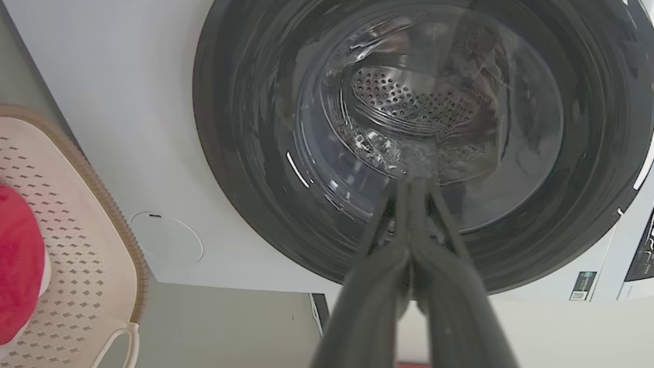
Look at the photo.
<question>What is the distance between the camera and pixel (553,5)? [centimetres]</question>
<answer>About 31.7 cm.</answer>
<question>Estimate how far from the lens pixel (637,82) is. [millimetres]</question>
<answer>About 329 mm from the camera.</answer>
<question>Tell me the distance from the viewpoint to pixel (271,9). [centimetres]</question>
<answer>Depth: 38.7 cm.</answer>
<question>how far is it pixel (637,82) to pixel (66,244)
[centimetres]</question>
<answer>Somewhere around 61.1 cm.</answer>
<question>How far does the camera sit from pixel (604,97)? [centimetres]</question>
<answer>It's 35.3 cm away.</answer>
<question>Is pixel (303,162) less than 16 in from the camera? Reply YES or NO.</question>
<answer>NO.</answer>
